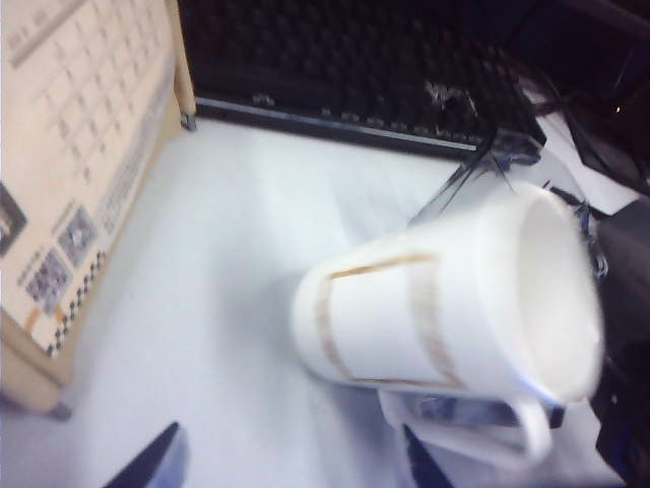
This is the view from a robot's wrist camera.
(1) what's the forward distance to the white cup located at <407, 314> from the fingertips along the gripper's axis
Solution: I'd say 6.3cm.
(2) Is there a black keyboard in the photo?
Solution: Yes, there is a black keyboard at the top of the photo.
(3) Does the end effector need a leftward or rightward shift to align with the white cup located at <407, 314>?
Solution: Should be right.
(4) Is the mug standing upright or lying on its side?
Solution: The mug is lying on its side.
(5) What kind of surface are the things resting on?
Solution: A white tabletop or desk.
